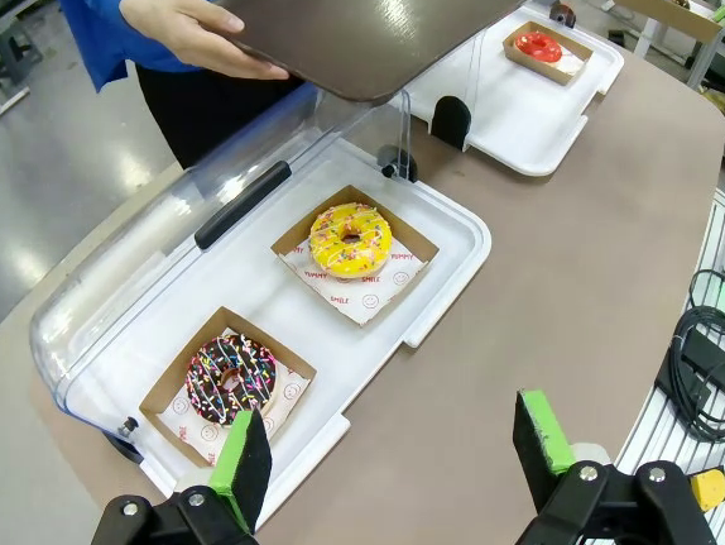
Is it more than 26 cm from the camera to point (629, 314)? Answer yes or no.
yes
I need the actual distance from point (497, 538) to point (140, 400), not the on-screen one. (Unit: centimetres)
39.6 cm
How far is it from point (630, 471) over to point (629, 314) in centimetres?
24.4 cm
